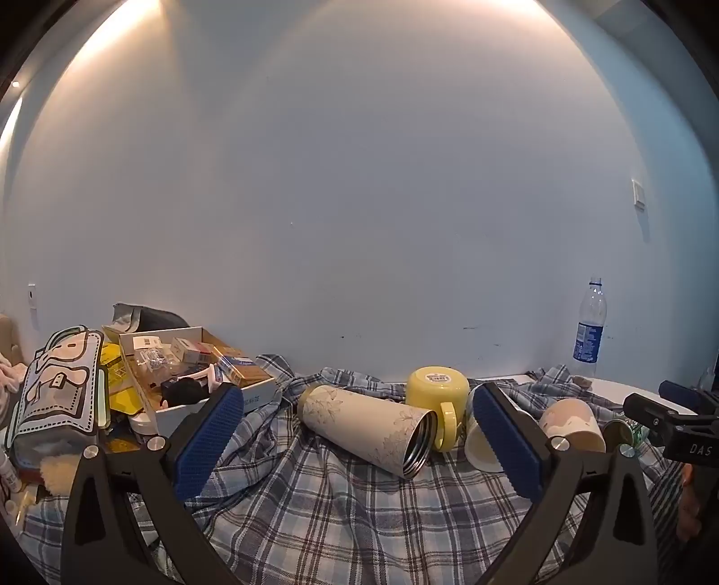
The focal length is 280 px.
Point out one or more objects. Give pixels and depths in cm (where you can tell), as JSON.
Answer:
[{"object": "pink mug", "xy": [571, 425], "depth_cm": 21.0}, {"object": "cream floral flask", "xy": [364, 428], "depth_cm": 27.6}, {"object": "white-and-blue patterned cup", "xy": [479, 443]}, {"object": "yellow mug", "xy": [436, 401], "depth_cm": 31.0}, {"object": "pouch", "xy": [59, 387]}]

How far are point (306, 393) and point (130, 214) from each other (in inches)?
22.22

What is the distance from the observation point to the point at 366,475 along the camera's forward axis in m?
0.27

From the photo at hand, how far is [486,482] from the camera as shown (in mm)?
243

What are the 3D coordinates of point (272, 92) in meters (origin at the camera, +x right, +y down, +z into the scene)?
(-0.183, -0.441, 0.434)

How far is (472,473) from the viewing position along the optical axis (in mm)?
262

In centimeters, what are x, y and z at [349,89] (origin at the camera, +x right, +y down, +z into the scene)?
(-2.0, -43.9, 44.4)

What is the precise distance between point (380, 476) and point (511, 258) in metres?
0.48

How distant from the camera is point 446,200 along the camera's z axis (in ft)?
1.61

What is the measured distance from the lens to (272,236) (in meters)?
0.48

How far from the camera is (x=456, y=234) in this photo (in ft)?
1.65

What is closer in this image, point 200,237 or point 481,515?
point 481,515

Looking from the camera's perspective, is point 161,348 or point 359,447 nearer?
point 359,447

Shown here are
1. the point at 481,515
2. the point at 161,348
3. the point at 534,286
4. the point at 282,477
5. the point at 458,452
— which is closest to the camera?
the point at 481,515

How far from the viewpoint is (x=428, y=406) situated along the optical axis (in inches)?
12.27

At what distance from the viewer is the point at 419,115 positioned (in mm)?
461

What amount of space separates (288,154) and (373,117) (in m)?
0.18

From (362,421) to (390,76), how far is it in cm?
63.7
